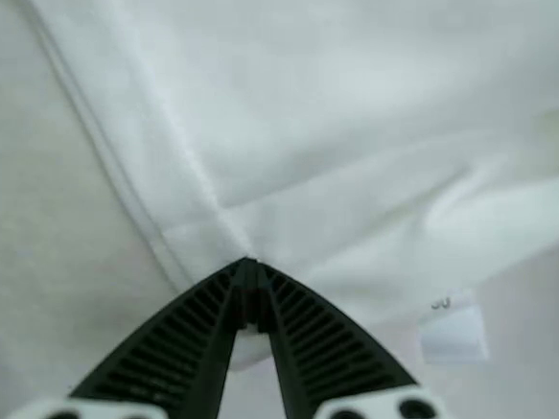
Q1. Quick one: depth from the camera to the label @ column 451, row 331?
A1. About 5.0 inches

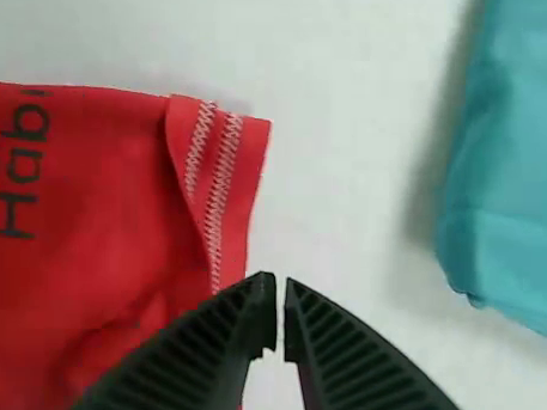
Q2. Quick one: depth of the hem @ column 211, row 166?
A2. About 7.9 inches

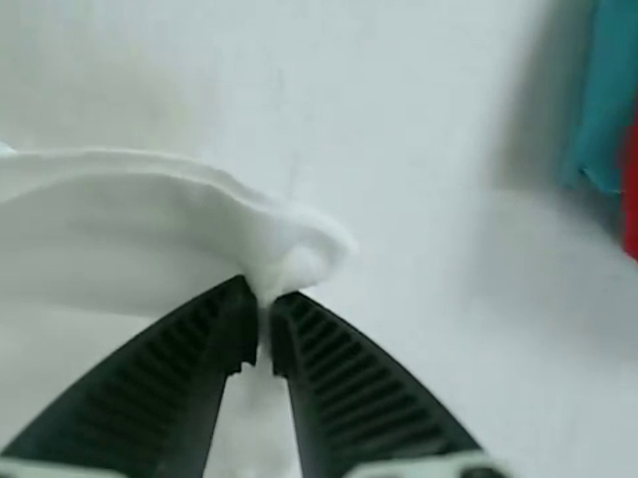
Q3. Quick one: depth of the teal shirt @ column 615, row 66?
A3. About 7.1 inches

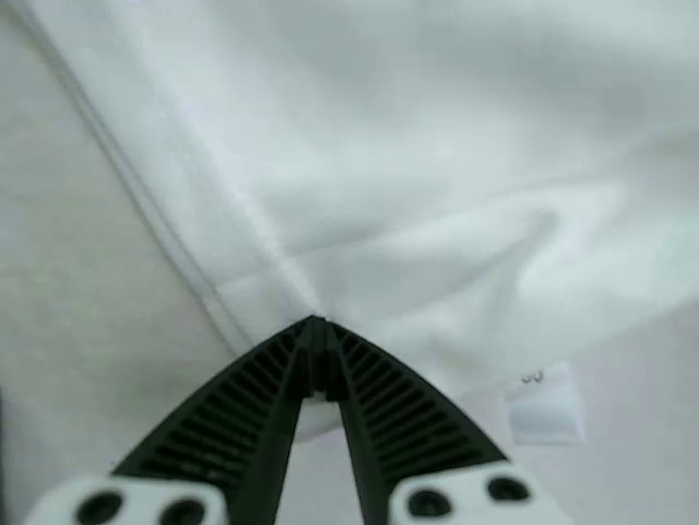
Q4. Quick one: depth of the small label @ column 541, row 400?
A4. About 5.0 inches

